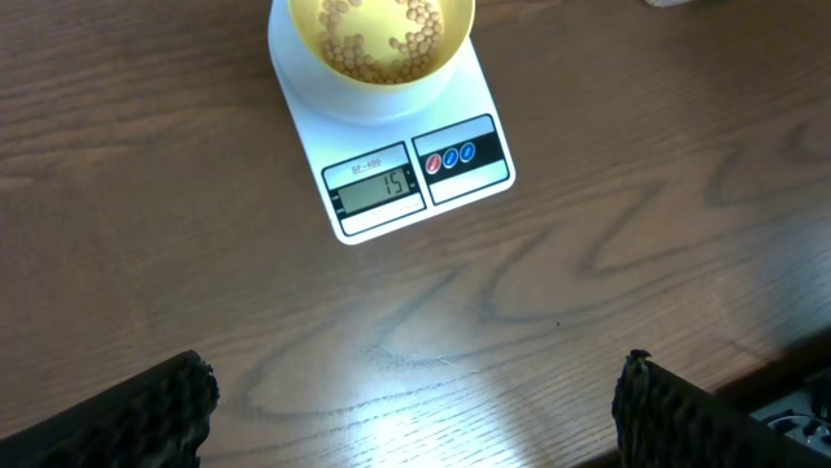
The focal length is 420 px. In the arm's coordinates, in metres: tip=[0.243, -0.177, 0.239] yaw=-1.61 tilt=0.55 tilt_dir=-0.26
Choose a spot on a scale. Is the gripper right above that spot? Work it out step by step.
Scale: pixel (408, 155)
Going straight down, the gripper lands at: (376, 298)
Offset right in the picture ≈ 0.022 m
Offset up in the picture ≈ 0.112 m
Picture right, in the arm's axes = (cos(yaw), sin(yaw)) = (cos(-1.61), sin(-1.61)) = (-0.039, -0.999)
Picture up, in the arm's axes = (-sin(yaw), cos(yaw)) = (0.999, -0.039)
Move = offset right × picture right + offset up × picture up = 0.022 × (-0.039, -0.999) + 0.112 × (0.999, -0.039) = (0.111, -0.026) m
Target = tip + move = (0.243, -0.177) + (0.111, -0.026) = (0.354, -0.203) m
Distance to move = √(0.111² + (-0.026)²) = 0.114 m
Lined up (within 0.02 m)? 0.114 ≥ 0.02, so no
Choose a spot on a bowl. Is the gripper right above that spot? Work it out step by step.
Bowl: pixel (377, 20)
Going straight down, the gripper lands at: (376, 298)
Offset right in the picture ≈ -0.005 m
Offset up in the picture ≈ 0.204 m
Picture right, in the arm's axes = (cos(yaw), sin(yaw)) = (cos(-1.61), sin(-1.61)) = (-0.039, -0.999)
Picture up, in the arm's axes = (-sin(yaw), cos(yaw)) = (0.999, -0.039)
Move = offset right × picture right + offset up × picture up = -0.005 × (-0.039, -0.999) + 0.204 × (0.999, -0.039) = (0.204, -0.003) m
Target = tip + move = (0.243, -0.177) + (0.204, -0.003) = (0.447, -0.180) m
Distance to move = √(0.204² + (-0.003)²) = 0.204 m
Lined up (within 0.02 m)? 0.204 ≥ 0.02, so no
